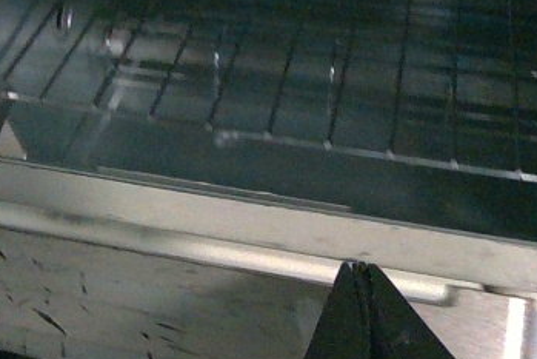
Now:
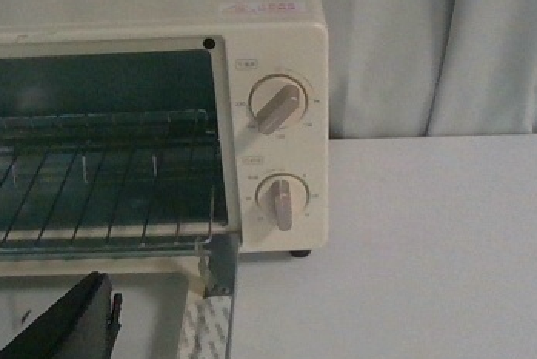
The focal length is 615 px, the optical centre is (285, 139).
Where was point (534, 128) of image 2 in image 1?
out of view
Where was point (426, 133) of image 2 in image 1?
out of view
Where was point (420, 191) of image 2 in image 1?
out of view
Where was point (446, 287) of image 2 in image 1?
out of view
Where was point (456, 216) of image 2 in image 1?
out of view
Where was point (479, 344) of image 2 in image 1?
out of view
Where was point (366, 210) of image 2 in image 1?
out of view
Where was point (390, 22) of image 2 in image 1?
out of view
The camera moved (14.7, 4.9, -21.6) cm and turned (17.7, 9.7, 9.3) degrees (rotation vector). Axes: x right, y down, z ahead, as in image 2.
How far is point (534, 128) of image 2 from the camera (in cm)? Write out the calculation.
Match in image 1: out of view, so can't triangulate
Estimated depth ≈ 65.2 cm
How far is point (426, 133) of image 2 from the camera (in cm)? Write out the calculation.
Match in image 1: out of view, so can't triangulate
Estimated depth ≈ 65.0 cm
